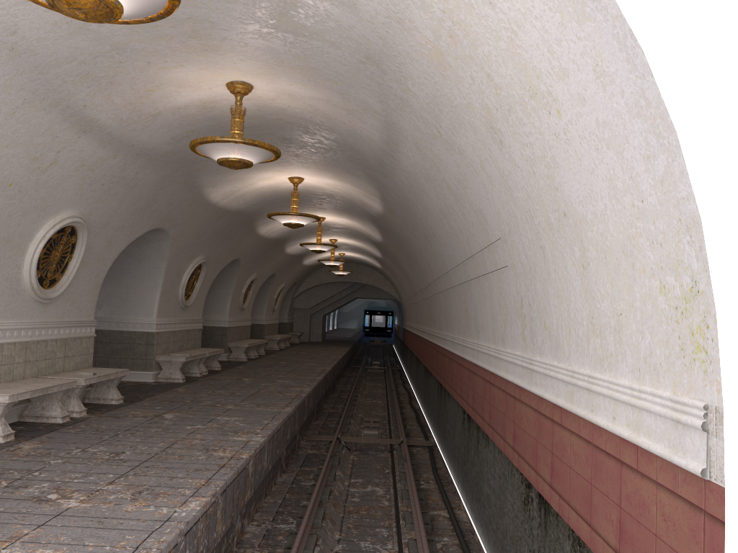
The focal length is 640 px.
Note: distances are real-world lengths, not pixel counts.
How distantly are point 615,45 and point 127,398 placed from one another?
31.2 feet

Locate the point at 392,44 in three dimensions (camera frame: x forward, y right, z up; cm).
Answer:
(470, 17, 171)

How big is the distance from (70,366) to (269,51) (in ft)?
18.7

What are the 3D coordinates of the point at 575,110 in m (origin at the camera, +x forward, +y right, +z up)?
(2.96, 0.96, 0.77)

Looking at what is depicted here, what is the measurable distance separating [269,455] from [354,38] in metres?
5.01

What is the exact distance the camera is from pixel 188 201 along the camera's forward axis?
440 inches

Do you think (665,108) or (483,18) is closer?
(665,108)

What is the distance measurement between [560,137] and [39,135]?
5.56 meters

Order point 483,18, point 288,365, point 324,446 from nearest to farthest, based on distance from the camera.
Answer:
point 483,18 → point 324,446 → point 288,365

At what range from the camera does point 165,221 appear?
1111cm

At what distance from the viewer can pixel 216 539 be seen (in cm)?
530

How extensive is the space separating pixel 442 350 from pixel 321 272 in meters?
19.8

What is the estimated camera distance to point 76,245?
28.6ft

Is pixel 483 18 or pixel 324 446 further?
pixel 324 446

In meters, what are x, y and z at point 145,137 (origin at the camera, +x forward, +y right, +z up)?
(8.07, -2.83, 1.76)

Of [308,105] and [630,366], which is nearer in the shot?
[630,366]

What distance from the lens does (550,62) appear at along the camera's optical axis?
2.97 metres

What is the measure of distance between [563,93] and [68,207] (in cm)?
692

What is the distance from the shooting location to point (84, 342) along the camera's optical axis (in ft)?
31.4

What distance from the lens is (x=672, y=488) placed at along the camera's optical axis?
8.26 ft

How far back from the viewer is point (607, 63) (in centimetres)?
250

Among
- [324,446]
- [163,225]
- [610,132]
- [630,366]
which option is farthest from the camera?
[324,446]

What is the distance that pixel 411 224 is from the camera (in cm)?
1088
